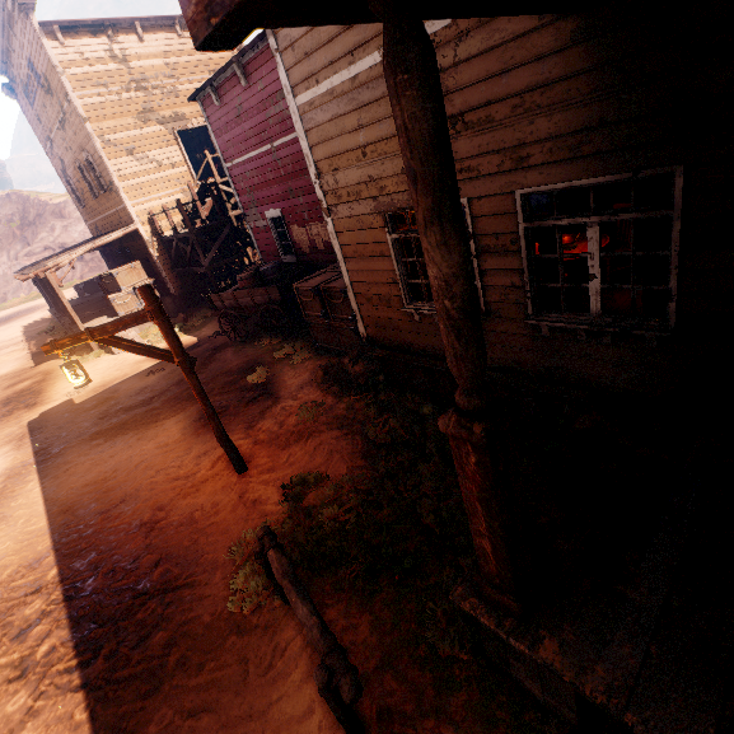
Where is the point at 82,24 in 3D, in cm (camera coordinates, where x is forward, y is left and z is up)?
(1459, 1055, 1269)

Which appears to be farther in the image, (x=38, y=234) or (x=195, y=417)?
(x=38, y=234)

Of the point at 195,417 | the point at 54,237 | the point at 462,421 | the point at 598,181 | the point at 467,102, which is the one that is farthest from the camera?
the point at 54,237

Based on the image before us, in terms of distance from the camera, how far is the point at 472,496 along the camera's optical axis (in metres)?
2.60

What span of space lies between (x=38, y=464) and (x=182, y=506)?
5328mm

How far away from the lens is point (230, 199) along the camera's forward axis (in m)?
19.4

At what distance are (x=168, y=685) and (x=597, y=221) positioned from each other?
6276 millimetres

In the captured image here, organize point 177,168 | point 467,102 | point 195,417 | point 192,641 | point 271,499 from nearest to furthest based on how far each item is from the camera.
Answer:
point 467,102, point 192,641, point 271,499, point 195,417, point 177,168

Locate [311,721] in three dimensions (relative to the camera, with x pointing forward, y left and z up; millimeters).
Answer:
(3632, 485, -3072)

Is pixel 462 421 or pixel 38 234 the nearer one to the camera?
pixel 462 421

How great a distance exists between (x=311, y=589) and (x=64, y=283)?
193ft

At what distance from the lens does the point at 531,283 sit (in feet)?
15.1

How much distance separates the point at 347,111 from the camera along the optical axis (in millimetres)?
5163

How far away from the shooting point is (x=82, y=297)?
26.8 metres

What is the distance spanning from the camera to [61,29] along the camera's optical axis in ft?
46.8

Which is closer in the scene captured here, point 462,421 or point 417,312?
point 462,421

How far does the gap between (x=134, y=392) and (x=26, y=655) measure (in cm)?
764

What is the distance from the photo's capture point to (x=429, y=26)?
12.9 ft

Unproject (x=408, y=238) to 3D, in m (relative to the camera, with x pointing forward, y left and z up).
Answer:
(5.78, -0.60, 1.85)

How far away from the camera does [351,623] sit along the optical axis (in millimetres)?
4250

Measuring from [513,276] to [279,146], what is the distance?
29.6 ft

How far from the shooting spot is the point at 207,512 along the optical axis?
251 inches

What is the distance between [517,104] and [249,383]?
8099 mm
